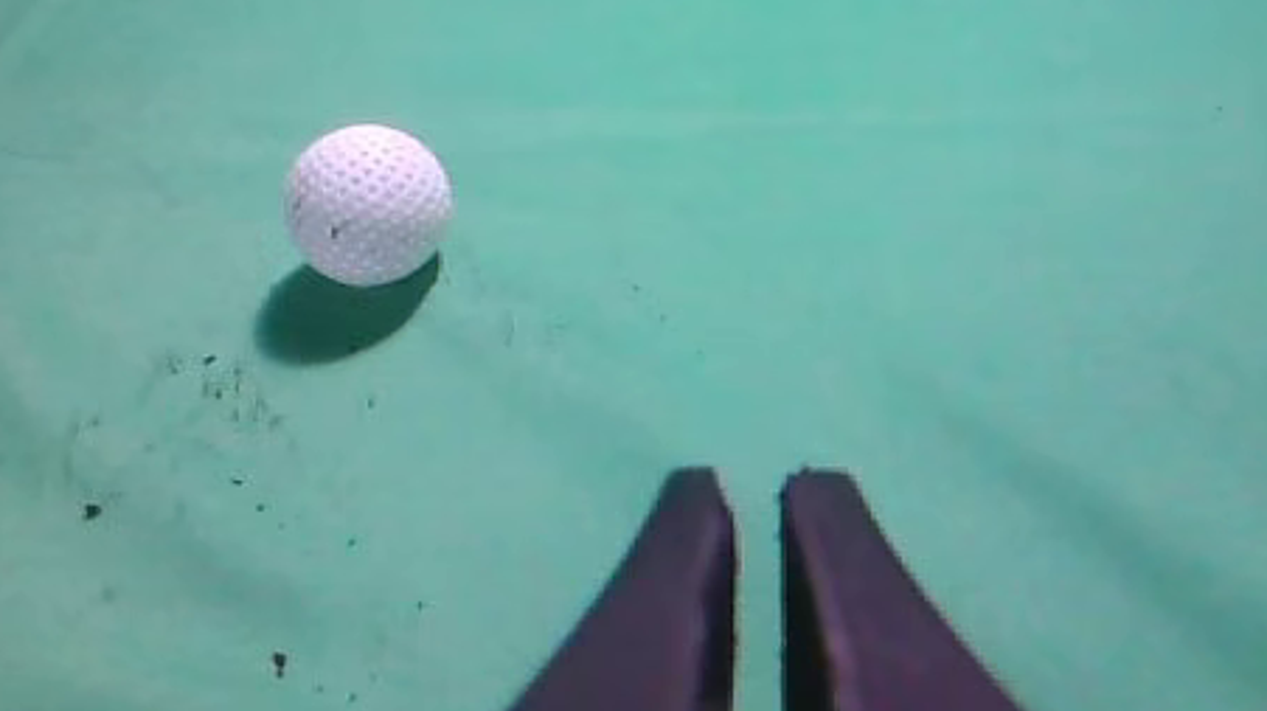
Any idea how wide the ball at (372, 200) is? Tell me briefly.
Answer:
The real width of the ball at (372, 200) is roughly 39 mm.
